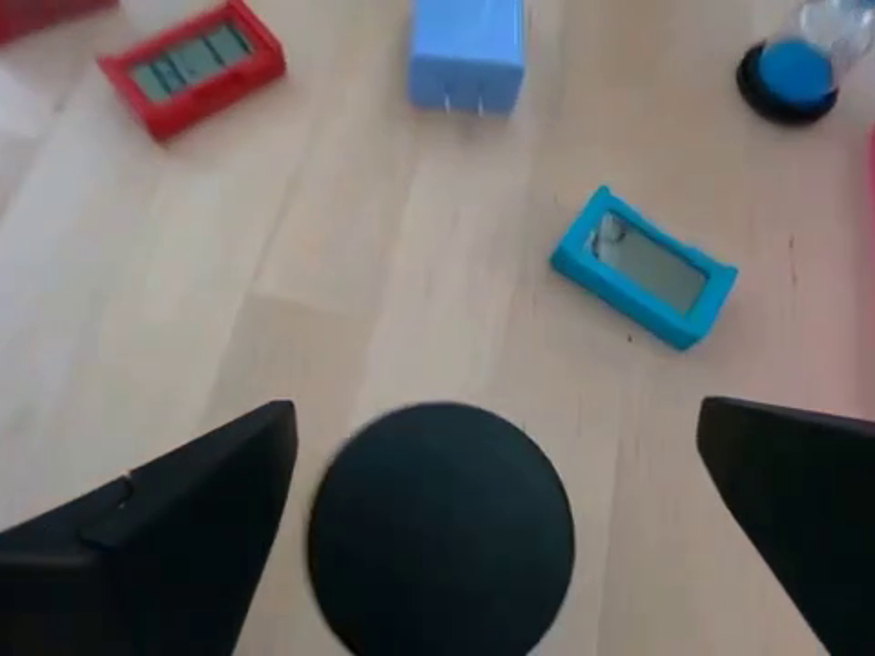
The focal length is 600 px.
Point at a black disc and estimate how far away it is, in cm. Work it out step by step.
Position in the image: (442, 520)
Edges: (308, 529), (573, 529)
Size in the image = 573 - 308 = 265 px
Actual size ~ 4.5 cm
Distance from the camera = focal length * actual size / size in the image = 600 * 4.5 / 265 = 10.2 cm
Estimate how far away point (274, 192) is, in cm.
23.0
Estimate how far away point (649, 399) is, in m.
0.218
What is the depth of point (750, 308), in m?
0.236
